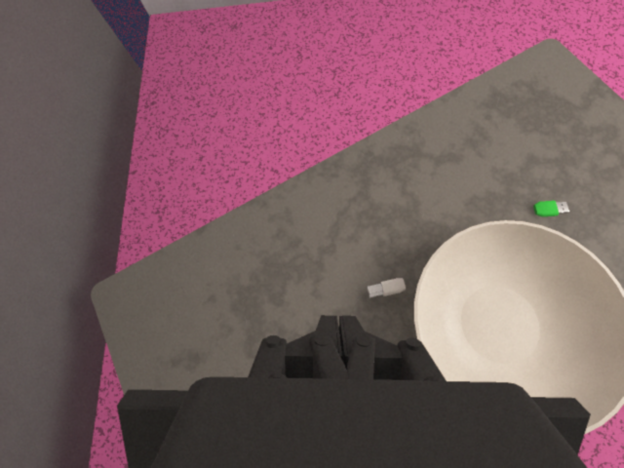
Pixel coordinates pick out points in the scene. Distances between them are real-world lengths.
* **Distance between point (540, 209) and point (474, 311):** 14.2 cm
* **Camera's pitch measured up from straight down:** 19 degrees
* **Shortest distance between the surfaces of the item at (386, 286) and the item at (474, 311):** 2.1 cm
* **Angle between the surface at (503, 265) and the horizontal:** 29 degrees
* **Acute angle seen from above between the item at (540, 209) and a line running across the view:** 3 degrees
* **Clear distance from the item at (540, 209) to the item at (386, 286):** 17.1 cm
